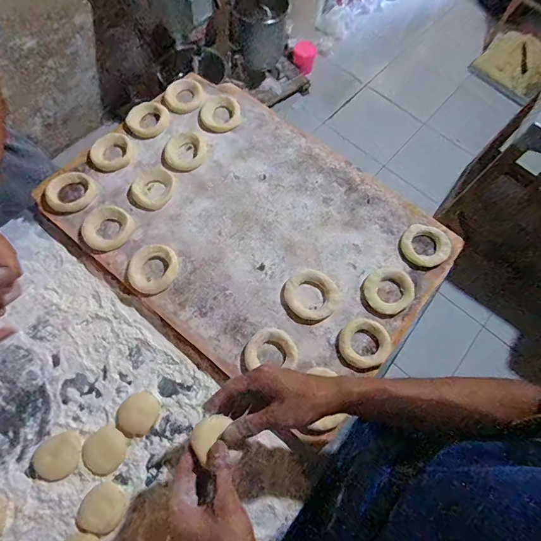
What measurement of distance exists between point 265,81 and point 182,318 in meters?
1.650

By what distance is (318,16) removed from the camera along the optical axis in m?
2.097

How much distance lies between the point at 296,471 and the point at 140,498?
208mm

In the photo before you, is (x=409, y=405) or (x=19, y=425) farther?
(x=19, y=425)

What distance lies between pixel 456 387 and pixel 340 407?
138 mm

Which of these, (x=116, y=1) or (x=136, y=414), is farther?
(x=116, y=1)

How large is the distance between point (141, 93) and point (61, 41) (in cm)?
34.3

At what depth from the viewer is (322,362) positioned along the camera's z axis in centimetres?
53.7

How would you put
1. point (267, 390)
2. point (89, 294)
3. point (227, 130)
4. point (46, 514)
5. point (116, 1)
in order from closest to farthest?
1. point (267, 390)
2. point (46, 514)
3. point (89, 294)
4. point (227, 130)
5. point (116, 1)

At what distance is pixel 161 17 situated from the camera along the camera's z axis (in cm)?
137.8

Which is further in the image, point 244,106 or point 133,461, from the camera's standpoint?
point 244,106

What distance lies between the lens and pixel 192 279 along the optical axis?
567 millimetres

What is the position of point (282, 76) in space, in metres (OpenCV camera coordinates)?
(0.062, -1.029, 1.939)

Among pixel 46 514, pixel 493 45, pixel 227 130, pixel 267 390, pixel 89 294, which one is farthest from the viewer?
pixel 493 45

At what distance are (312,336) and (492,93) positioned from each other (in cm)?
207.4

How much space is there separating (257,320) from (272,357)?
2.33 inches

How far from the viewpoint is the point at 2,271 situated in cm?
42.1

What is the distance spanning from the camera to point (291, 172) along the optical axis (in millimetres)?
654

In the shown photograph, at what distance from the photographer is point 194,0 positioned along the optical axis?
4.185ft

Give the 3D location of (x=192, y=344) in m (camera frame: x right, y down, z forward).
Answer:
(-0.115, 0.109, 0.540)

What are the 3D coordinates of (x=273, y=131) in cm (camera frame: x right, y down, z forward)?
(0.7, -26.2, 68.8)

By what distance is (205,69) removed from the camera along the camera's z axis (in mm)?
1595

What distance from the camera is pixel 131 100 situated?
167.5cm
